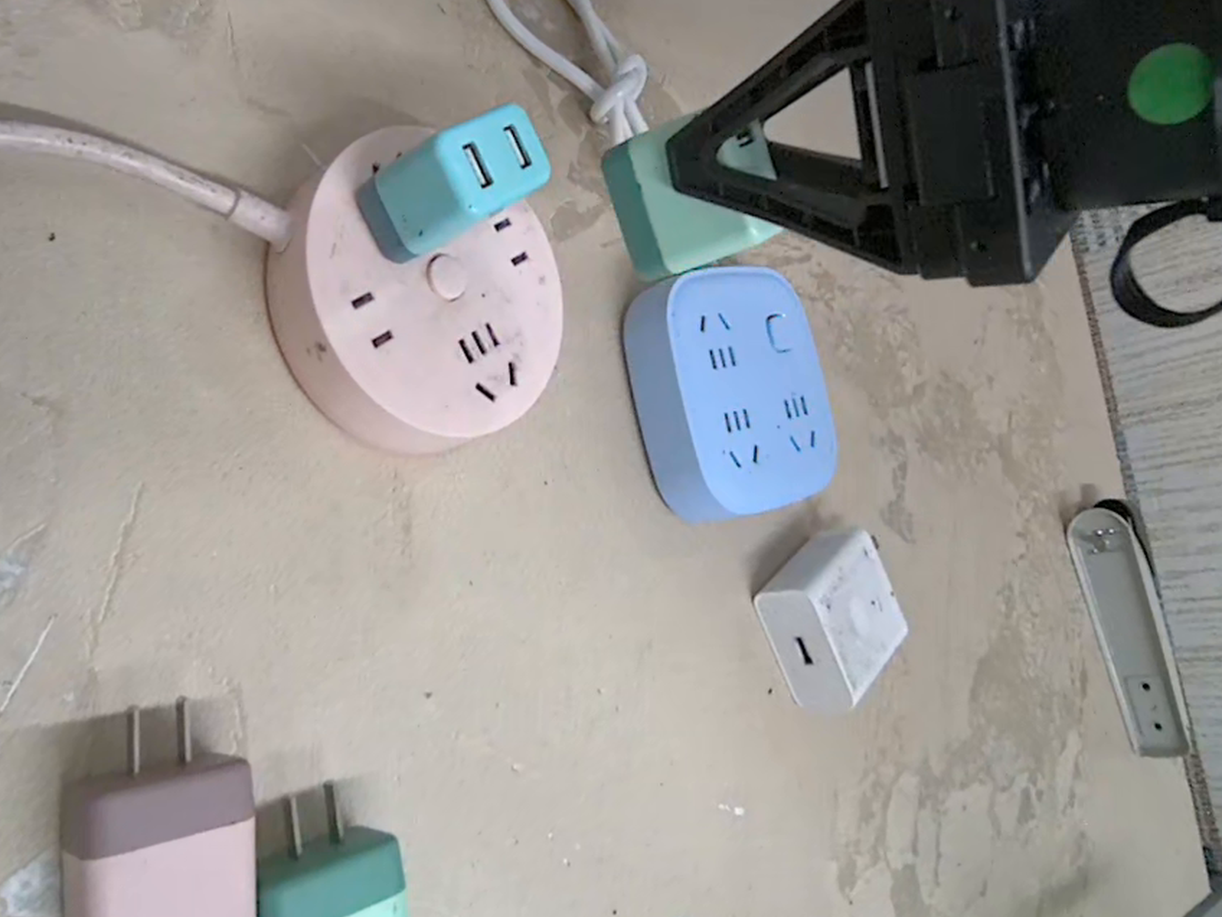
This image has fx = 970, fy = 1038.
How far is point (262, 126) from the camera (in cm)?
32.3
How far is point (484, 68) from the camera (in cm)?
39.2
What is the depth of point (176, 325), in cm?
28.9
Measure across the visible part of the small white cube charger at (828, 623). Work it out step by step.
Actual span: about 6.2 cm
Edge pixels: (771, 646), (895, 597)
Apparent span = sqrt((895 - 771)^2 + (646 - 597)^2) = 133 px
